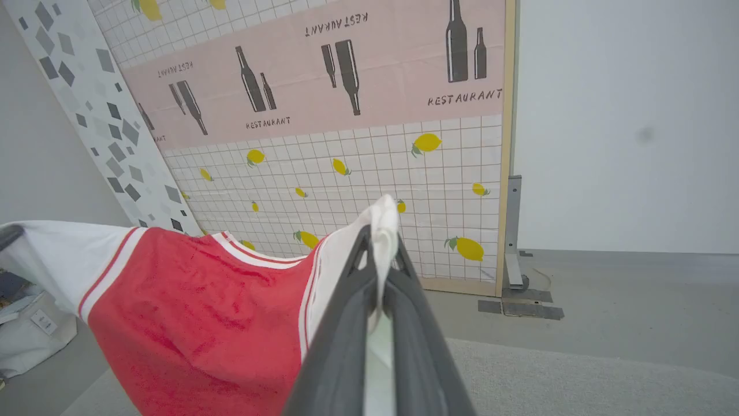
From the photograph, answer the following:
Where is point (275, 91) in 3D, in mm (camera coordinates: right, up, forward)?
(-277, 335, 836)

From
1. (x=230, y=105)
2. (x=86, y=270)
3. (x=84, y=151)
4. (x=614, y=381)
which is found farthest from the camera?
(x=84, y=151)

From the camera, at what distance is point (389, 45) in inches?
26.91

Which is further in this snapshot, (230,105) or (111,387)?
(230,105)

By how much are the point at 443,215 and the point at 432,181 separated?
117 mm

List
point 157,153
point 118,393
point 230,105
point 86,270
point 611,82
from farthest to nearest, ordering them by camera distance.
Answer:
point 157,153 → point 230,105 → point 611,82 → point 118,393 → point 86,270

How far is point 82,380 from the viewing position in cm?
100.8

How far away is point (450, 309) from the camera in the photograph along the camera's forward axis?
37.02 inches

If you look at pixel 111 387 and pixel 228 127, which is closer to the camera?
pixel 111 387

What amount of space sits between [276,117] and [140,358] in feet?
2.471

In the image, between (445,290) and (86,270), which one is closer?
(86,270)

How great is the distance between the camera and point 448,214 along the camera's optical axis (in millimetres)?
853

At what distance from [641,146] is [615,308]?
474 millimetres

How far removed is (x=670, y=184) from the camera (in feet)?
2.563

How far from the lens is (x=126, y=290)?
0.863ft

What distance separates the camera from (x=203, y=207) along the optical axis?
3.985 ft

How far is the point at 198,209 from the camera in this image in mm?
1233

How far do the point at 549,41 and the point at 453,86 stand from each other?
0.300 m

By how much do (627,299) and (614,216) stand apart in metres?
0.254

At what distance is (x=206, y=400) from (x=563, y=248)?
1105 mm

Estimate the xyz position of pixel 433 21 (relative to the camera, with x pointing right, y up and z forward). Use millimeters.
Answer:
(146, 413, 632)

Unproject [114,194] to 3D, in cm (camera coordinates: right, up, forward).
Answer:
(-129.4, 5.4, 140.4)

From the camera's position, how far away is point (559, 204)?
912 millimetres
